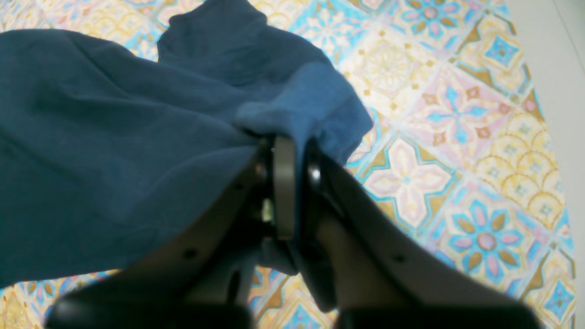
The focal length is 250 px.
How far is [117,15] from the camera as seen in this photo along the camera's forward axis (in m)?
0.35

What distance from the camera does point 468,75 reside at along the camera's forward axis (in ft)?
0.90

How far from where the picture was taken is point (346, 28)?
30.4 cm

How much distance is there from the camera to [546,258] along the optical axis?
0.758 feet

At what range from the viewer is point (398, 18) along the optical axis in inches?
11.73

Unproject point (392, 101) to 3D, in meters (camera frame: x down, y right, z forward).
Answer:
(-0.071, 0.112, 0.279)

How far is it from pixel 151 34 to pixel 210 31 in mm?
113

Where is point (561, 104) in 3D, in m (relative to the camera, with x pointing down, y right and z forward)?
(-0.063, 0.281, 0.256)

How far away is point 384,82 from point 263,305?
0.27 metres

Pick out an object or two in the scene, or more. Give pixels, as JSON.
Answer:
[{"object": "t-shirt", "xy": [114, 114]}]

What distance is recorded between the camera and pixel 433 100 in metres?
0.27

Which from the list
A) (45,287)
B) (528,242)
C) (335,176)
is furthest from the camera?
(45,287)

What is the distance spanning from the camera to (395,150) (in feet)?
0.88

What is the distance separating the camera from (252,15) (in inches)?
11.11

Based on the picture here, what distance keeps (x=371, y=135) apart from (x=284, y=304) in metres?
0.20

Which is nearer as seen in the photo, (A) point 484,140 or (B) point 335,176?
(B) point 335,176

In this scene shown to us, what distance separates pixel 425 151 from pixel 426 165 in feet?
0.05
